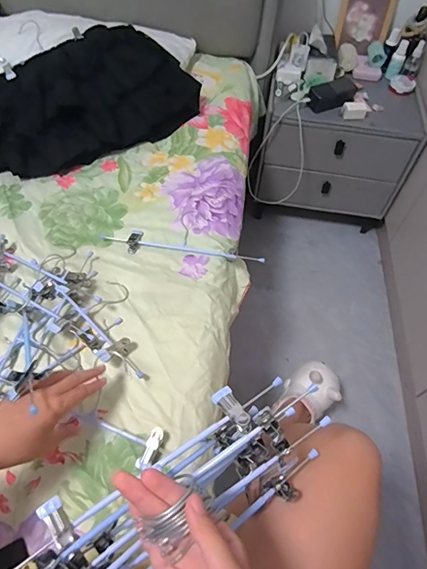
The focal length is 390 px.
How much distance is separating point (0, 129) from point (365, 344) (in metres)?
1.033

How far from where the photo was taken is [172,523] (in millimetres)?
281

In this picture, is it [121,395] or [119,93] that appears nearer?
[121,395]

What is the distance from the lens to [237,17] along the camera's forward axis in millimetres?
1003

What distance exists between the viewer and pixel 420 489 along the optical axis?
0.872m

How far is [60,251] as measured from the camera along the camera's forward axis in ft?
2.312

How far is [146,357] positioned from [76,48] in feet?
2.382

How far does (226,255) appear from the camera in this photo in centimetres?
70.0

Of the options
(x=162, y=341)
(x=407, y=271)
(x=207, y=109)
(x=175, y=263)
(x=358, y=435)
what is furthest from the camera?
(x=407, y=271)

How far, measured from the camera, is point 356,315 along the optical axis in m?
1.137

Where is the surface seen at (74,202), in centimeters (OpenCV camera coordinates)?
(-27.8, -16.4, 78.2)

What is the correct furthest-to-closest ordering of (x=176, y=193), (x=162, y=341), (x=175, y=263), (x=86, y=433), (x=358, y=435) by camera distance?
(x=176, y=193)
(x=175, y=263)
(x=162, y=341)
(x=86, y=433)
(x=358, y=435)

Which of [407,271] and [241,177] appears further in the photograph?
[407,271]

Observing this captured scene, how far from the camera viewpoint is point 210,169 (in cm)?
83.0

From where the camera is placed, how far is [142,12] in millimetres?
997

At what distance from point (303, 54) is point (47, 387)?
1035mm

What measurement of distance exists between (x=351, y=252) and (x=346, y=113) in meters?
0.452

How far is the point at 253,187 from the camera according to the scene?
48.18 inches

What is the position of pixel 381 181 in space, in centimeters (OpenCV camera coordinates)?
(48.2, -29.8, 112.0)

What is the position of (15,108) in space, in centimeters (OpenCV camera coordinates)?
(-41.8, -37.3, 82.9)

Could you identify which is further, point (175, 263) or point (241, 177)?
point (241, 177)

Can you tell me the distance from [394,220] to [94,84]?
0.900 metres

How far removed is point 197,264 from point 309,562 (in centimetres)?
46.2
